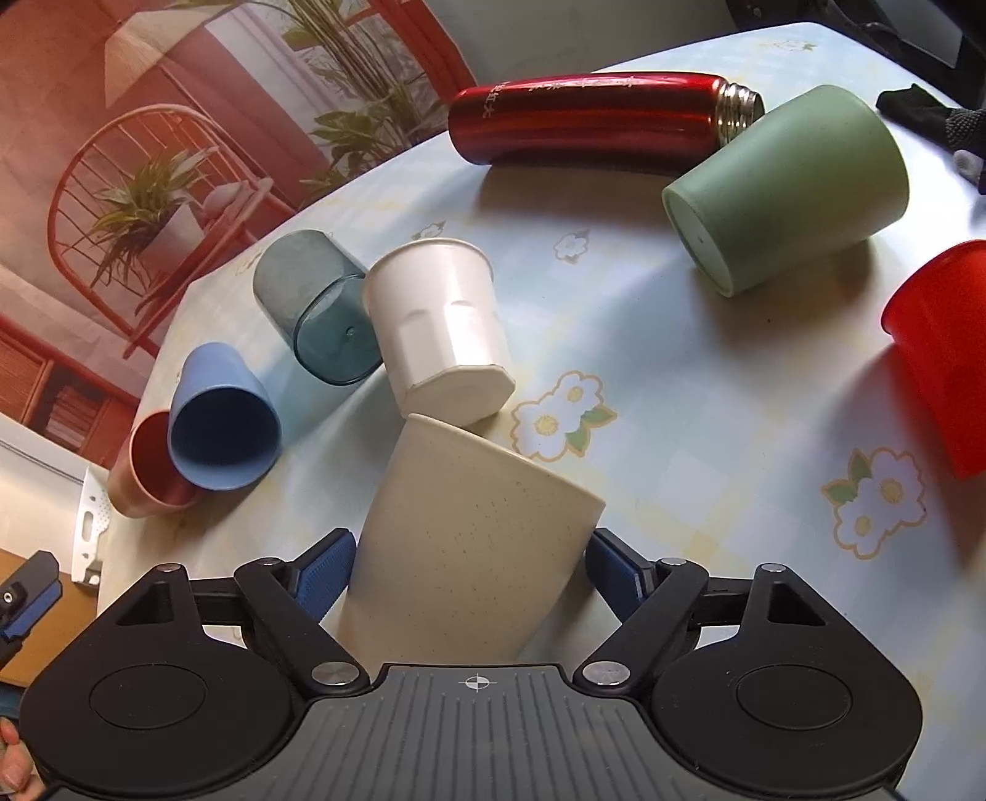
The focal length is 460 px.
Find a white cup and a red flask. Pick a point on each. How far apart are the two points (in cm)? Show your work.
White cup: at (444, 331), depth ≈ 17.7 cm
Red flask: at (591, 118), depth ≈ 21.1 cm
Offset across the image ≈ 15.8 cm
Depth offset = 21.1 − 17.7 = 3.4 cm
Distance = √(offset across the image² + depth offset²) = √(15.8² + 3.4²) = 16.2 cm
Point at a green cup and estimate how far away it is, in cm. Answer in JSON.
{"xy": [794, 184], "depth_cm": 12.1}
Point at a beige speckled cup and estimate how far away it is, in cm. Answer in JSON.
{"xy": [466, 540], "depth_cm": 11.5}
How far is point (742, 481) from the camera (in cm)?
14.6
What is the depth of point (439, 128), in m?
0.861
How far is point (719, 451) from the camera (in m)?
0.155
